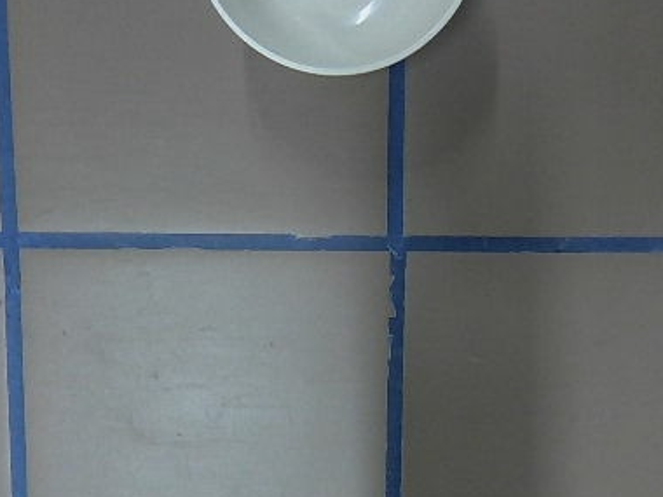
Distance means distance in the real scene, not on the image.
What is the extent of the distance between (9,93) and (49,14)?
0.053 m

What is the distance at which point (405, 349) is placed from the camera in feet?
1.677

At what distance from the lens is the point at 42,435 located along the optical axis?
51.7 cm

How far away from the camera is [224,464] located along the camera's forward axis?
51.7cm

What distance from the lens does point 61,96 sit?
1.649 feet

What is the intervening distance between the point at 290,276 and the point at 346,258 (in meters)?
0.037

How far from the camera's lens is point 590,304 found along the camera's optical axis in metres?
0.508

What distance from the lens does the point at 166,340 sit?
1.679ft

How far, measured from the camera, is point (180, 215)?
1.662 feet

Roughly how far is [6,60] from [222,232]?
16.6 centimetres

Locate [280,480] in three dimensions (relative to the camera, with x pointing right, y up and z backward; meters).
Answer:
(-0.033, -0.151, -0.518)

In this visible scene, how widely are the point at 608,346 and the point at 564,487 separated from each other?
9.7cm

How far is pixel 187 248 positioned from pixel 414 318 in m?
0.149

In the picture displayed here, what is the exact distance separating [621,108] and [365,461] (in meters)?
0.274

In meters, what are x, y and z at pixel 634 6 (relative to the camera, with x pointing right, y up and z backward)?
(0.184, 0.147, -0.496)

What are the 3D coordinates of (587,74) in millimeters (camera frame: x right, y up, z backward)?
(157, 107, -499)

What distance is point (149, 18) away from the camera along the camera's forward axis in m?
0.500

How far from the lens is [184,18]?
50.0 cm
